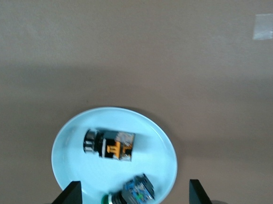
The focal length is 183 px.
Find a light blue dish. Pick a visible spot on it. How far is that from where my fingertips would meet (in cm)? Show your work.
Where the fingertips would meet: pixel (136, 183), depth ~ 16.4 cm
Light blue dish: pixel (156, 141), depth ~ 27.3 cm
Ahead = object depth - fingertip depth = 27.3 - 16.4 = 10.9 cm
Right of the fingertips ~ 2.3 cm
Down from the fingertips ~ -2.3 cm
Straight-line distance = sqrt(ahead**2 + right**2 + down**2) = sqrt(10.9**2 + 2.3**2 + (-2.3)**2) = 11.4 cm
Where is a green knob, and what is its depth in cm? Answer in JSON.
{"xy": [132, 195], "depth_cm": 27.1}
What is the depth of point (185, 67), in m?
0.247
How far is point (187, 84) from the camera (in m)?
0.254
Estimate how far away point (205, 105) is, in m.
0.261
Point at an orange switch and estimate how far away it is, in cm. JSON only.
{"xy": [111, 145], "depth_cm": 23.9}
